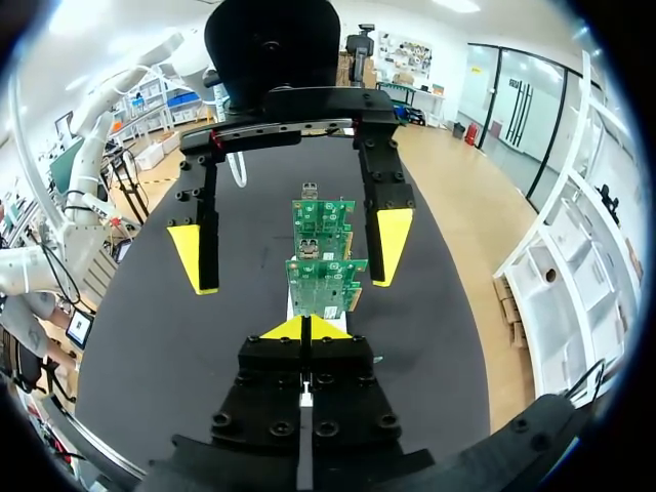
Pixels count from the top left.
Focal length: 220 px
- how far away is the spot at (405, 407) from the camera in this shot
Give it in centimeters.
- 18.9 centimeters from the camera.
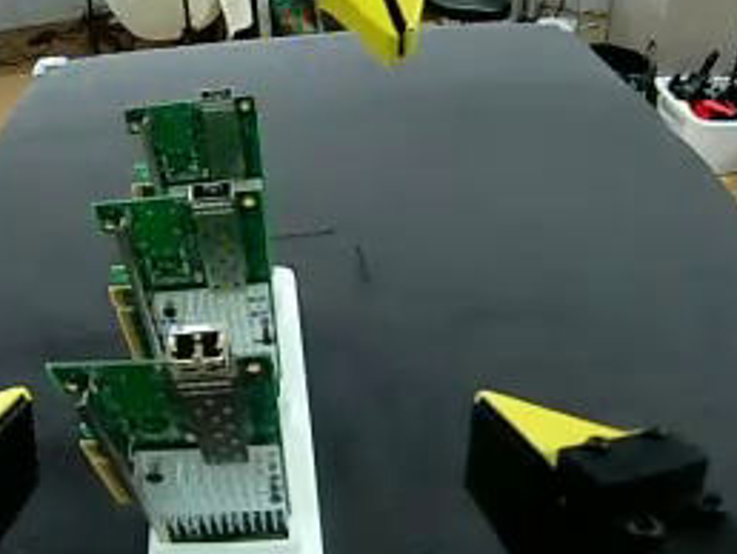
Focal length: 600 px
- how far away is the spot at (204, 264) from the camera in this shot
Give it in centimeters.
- 23.3 centimeters from the camera.
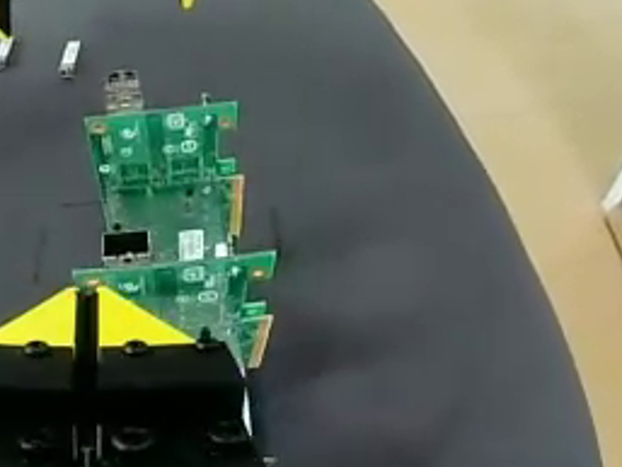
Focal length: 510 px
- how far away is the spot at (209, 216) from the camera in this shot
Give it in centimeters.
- 25.7 centimeters from the camera.
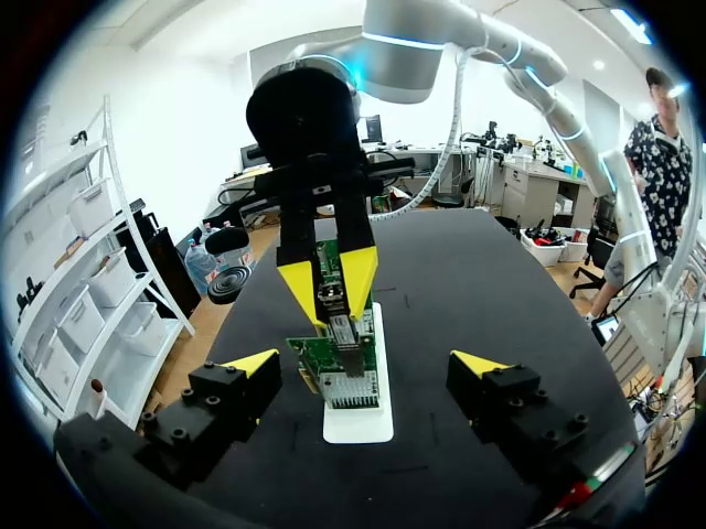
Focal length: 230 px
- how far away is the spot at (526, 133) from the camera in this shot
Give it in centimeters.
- 216.9 centimeters from the camera.
